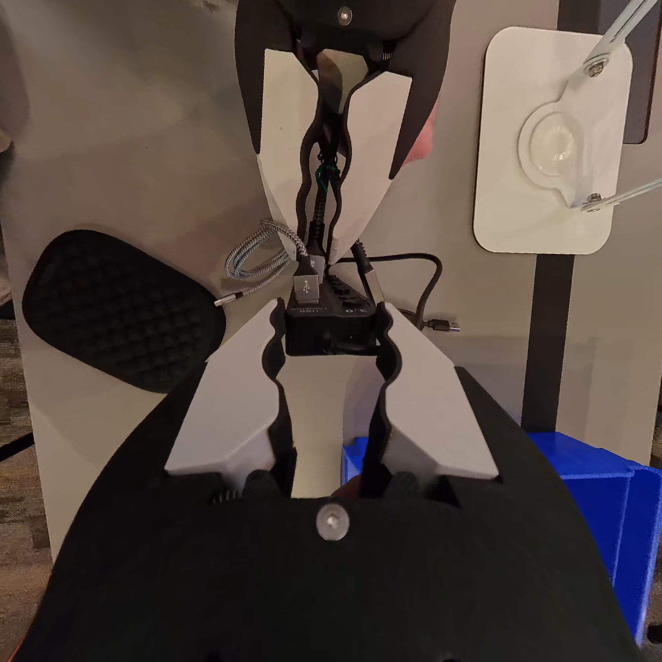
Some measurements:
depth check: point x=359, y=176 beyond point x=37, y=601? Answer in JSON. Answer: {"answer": false}
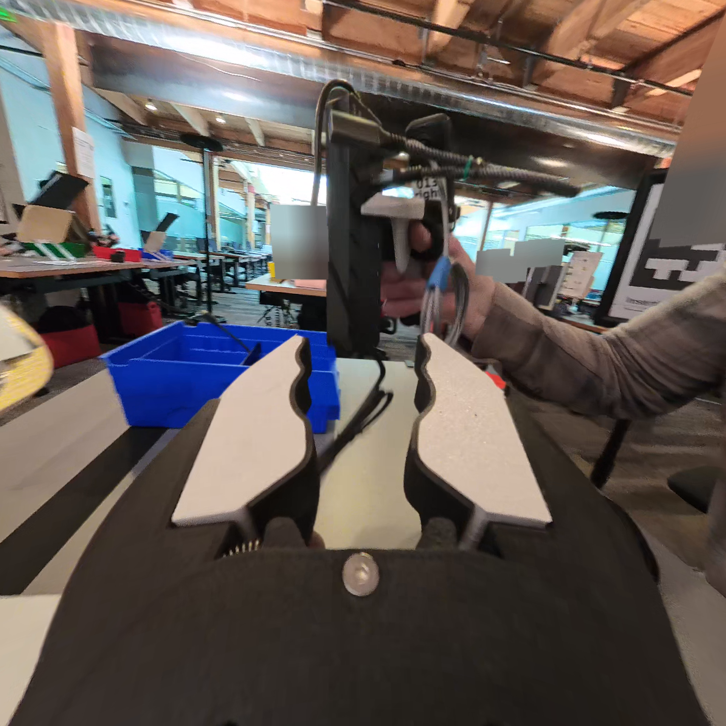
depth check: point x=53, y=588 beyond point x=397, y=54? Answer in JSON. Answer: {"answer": false}
